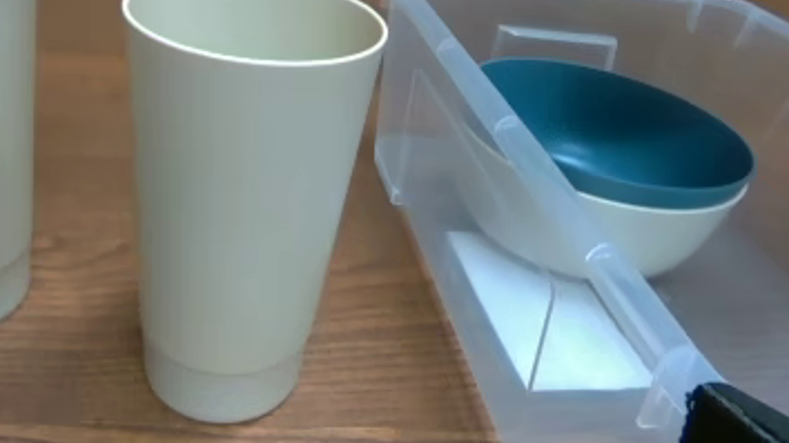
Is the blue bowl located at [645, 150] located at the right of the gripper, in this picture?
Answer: yes
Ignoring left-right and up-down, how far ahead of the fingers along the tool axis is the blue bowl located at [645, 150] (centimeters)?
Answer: approximately 35.5 cm
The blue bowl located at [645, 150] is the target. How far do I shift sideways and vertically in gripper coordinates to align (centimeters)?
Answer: right: 20.5 cm; down: 13.5 cm
